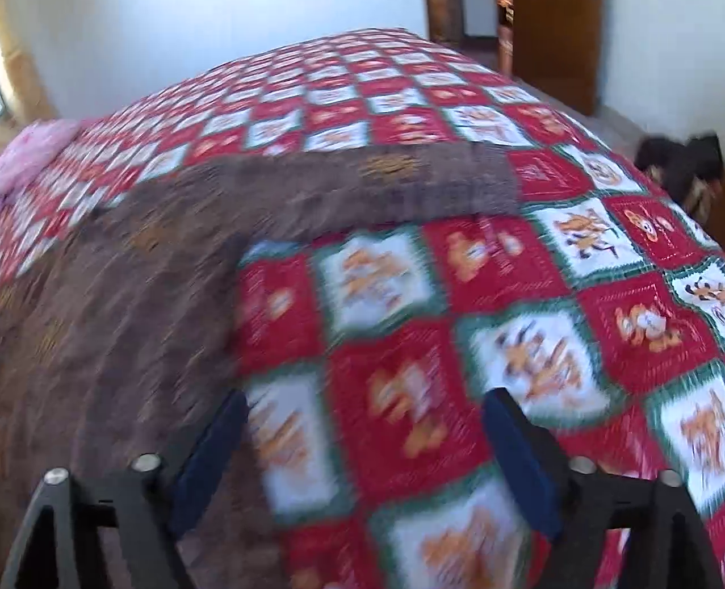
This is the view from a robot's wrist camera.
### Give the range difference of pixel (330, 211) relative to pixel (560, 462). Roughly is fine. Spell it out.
Twenty-two centimetres.

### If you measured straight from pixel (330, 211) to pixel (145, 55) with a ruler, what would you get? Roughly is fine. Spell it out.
Two hundred twenty-three centimetres.

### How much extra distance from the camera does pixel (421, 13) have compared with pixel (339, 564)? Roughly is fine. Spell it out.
One hundred fifty-five centimetres.

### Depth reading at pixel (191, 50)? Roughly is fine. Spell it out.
One hundred fifty-four centimetres.

